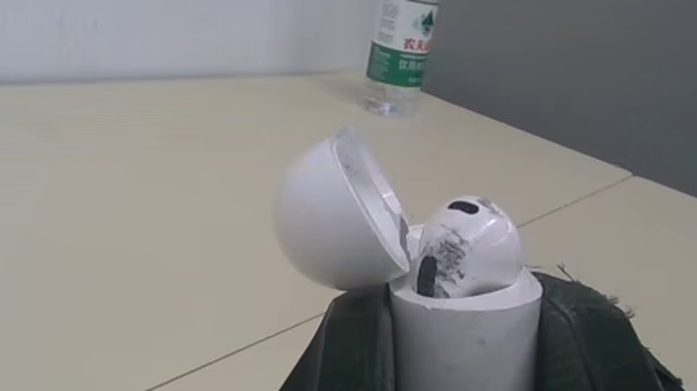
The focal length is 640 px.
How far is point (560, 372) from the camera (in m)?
0.074
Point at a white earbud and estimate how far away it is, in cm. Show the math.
Location: (469, 246)
Edges: (419, 247), (521, 247)
Span in pixels = 521 - 419 = 102 px
Real span: about 1.3 cm
Depth = focal length * real span / span in pixels = 640 * 1.3 / 102 = 8.2 cm
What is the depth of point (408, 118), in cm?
71.9
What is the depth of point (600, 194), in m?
0.618
